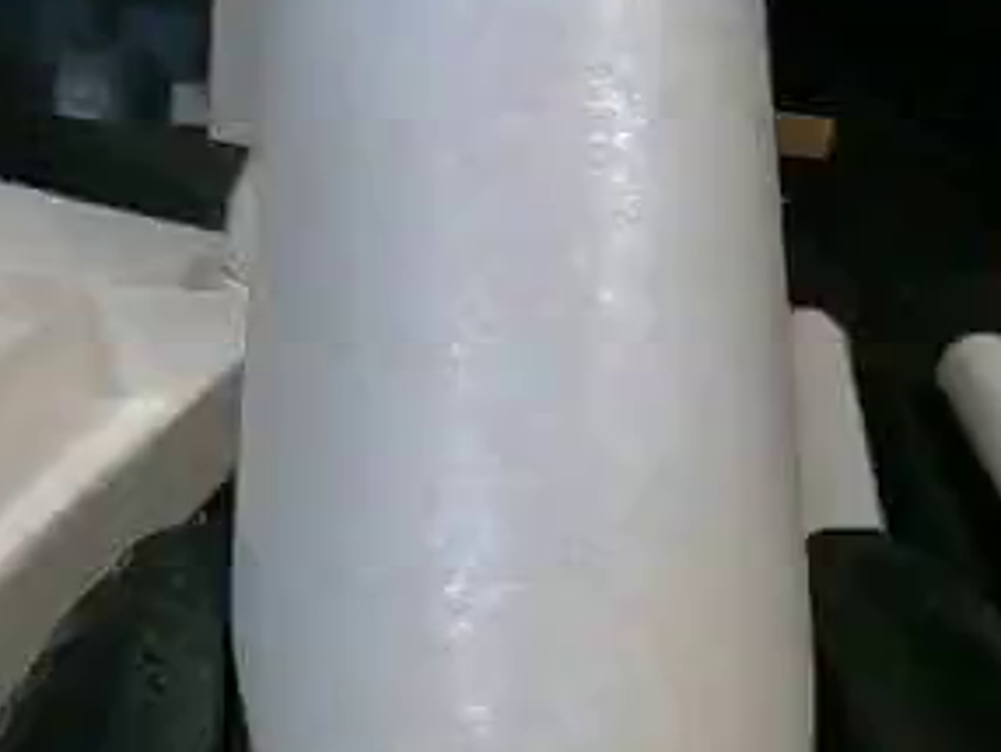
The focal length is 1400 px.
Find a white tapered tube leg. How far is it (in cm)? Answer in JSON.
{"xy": [523, 613], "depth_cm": 8.3}
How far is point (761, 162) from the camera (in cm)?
10.0
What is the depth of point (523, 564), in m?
0.084
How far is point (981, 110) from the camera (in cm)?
53.7
